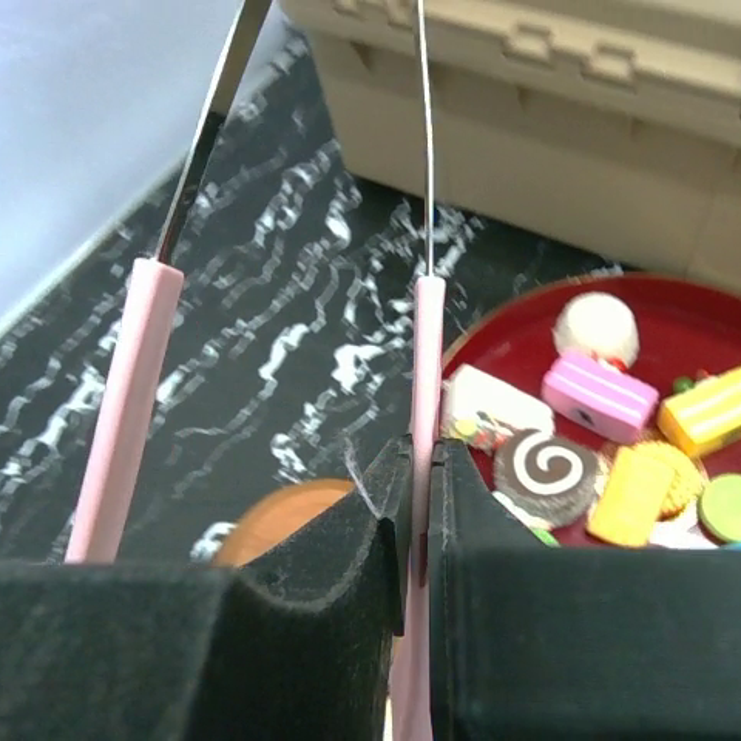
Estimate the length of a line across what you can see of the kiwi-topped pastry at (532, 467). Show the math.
Physical size ≈ 6.2 cm
Edges: (498, 449), (594, 500)
Size in pixels = √((594 - 498)² + (500 - 449)²) = 109 px
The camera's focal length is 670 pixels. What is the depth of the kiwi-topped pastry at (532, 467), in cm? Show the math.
Distance = focal length · physical size / size in pixels = 670 · 6.2 / 109 = 38.1 cm
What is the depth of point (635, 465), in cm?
39.4
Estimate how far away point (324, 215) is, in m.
0.563
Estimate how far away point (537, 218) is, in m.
0.513
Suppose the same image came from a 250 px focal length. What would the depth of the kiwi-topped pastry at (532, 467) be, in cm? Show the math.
Distance = focal length · physical size / size in pixels = 250 · 6.2 / 109 = 14.2 cm
